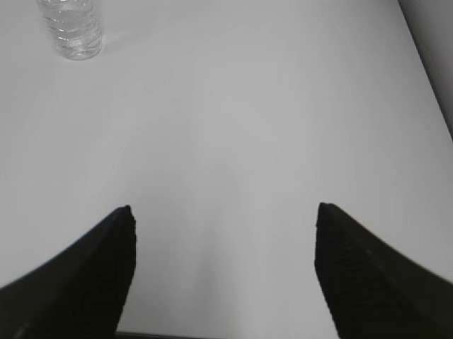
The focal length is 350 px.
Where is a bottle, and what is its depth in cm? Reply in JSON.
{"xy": [71, 19], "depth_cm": 43.2}
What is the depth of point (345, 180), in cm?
42.2
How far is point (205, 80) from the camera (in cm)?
49.3
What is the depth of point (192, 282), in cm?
33.4
